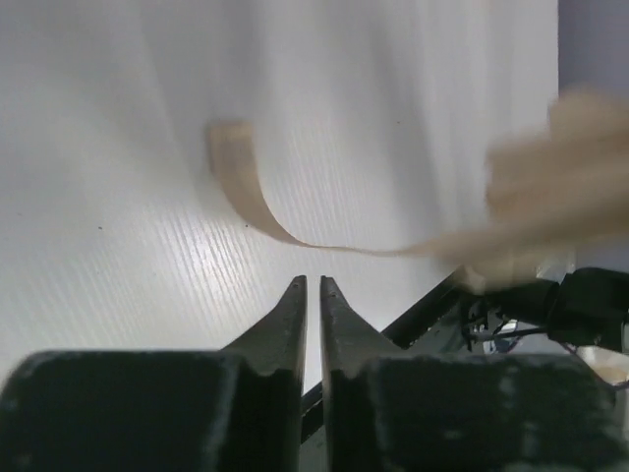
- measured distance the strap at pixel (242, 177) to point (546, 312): 40.3 cm
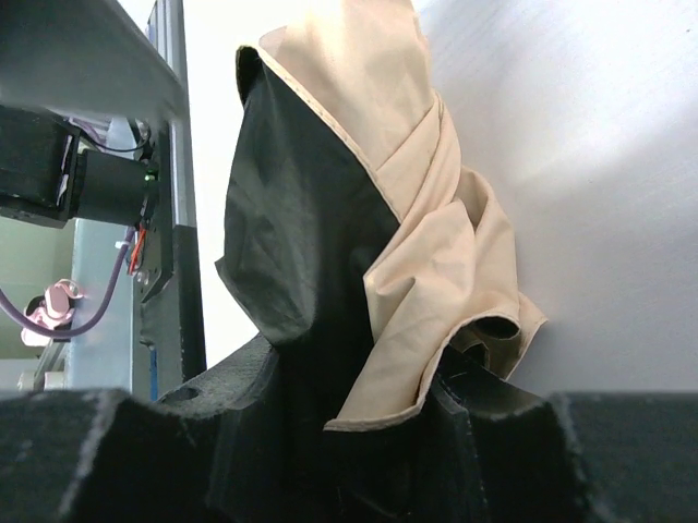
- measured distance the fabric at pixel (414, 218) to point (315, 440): 6.4 cm
